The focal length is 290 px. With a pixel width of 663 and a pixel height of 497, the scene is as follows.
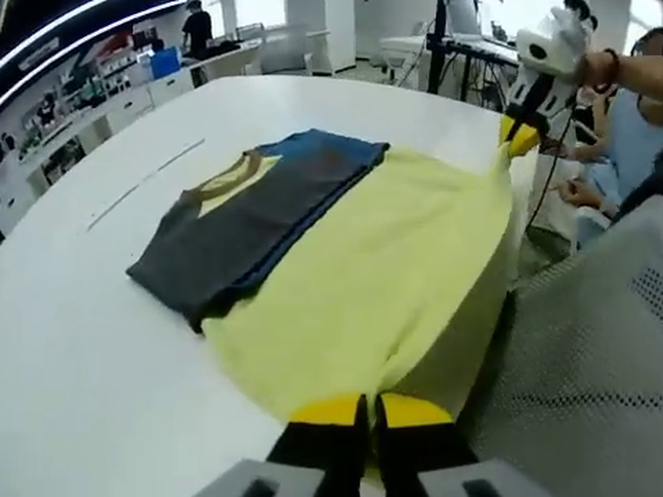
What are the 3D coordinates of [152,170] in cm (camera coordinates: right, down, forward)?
(-34.0, -15.0, 46.4)

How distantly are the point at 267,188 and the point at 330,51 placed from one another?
14.089 feet

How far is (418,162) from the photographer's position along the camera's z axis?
1.211 ft

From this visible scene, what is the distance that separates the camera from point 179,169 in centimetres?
44.5

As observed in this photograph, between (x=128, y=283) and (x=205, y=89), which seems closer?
(x=128, y=283)

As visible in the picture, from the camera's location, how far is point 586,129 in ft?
3.092

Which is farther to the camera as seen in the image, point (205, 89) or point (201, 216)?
point (205, 89)

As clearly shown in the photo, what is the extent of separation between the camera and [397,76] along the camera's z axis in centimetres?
267.2

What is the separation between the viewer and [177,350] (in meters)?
0.215

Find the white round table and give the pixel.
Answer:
(64, 362)

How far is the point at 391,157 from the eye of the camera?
1.249 ft

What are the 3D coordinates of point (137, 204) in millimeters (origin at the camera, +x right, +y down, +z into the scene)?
(-313, -76, 391)

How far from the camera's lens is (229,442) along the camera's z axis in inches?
6.36

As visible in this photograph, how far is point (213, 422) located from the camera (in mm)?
172

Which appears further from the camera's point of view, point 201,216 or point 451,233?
point 201,216

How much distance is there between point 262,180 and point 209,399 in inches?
10.62

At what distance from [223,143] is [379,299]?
1.405 ft

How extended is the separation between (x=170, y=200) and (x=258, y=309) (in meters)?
0.257
